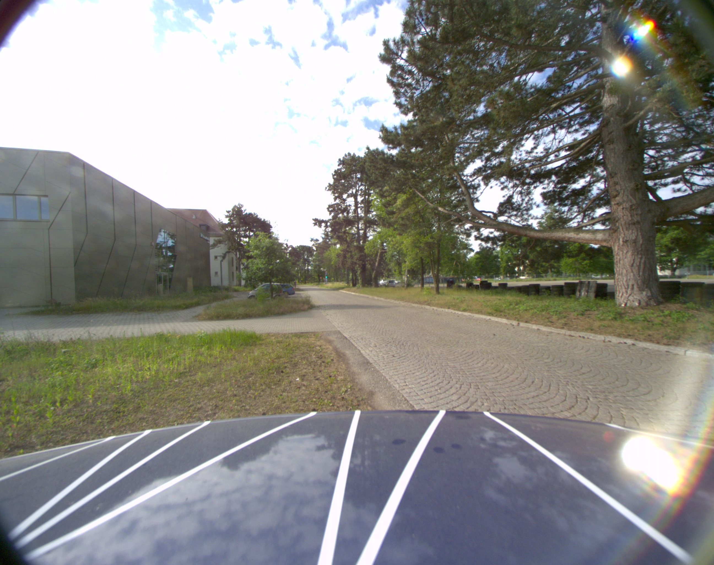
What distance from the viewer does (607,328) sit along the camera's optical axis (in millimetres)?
6347

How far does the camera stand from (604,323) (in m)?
6.79

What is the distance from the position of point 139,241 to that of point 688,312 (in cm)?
3379

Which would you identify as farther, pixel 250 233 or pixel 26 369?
pixel 250 233

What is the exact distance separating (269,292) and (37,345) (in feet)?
35.1

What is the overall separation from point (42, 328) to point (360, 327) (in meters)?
12.5

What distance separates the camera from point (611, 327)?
6.49 metres

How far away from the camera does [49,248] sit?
16002 millimetres

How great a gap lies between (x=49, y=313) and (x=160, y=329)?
9.09 metres

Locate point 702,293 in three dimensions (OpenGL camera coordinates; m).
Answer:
(13.88, -0.31, -10.13)

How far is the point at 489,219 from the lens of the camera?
47.9ft

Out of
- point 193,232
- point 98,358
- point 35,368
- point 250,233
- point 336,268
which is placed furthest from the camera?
point 250,233

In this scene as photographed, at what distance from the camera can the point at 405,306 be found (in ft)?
51.2

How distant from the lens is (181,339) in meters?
6.70

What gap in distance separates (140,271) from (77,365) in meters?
23.6

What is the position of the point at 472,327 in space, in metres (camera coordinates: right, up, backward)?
(3.82, -1.39, -8.38)

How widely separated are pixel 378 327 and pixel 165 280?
96.2ft

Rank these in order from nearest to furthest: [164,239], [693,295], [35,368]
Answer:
[35,368] < [693,295] < [164,239]

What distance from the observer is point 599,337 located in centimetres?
620

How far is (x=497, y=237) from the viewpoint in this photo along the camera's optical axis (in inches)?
614

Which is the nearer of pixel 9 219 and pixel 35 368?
pixel 35 368

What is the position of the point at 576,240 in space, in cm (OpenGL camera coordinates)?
(830, 171, -954)

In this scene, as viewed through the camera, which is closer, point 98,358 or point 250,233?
point 98,358
